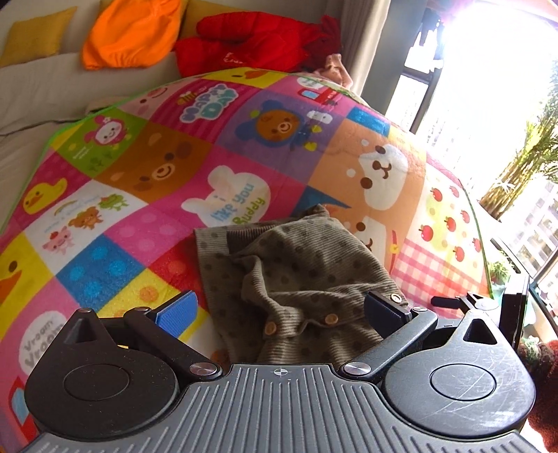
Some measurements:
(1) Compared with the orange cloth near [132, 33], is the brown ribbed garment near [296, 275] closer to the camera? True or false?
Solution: True
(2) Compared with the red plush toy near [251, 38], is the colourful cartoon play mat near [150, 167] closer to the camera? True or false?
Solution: True
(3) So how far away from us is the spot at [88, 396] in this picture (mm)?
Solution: 39 millimetres
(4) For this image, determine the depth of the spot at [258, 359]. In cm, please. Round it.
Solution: 23 centimetres
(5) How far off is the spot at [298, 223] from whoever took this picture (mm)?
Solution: 346 millimetres
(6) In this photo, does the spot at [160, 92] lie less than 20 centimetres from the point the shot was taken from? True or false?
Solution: False
